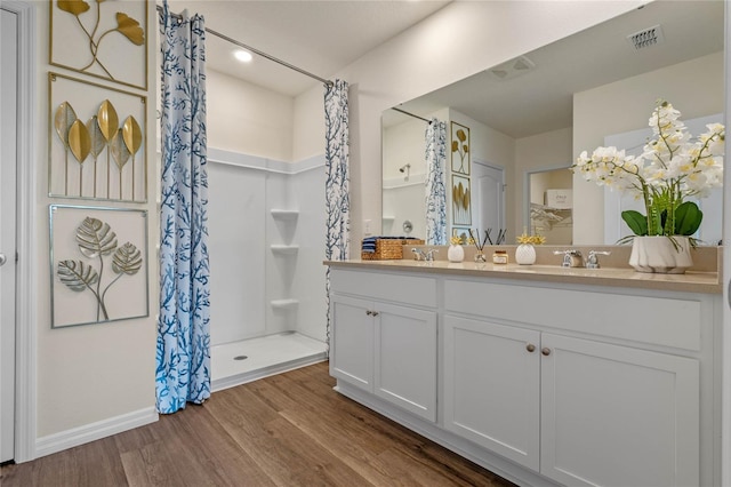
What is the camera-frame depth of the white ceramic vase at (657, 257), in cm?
133.1
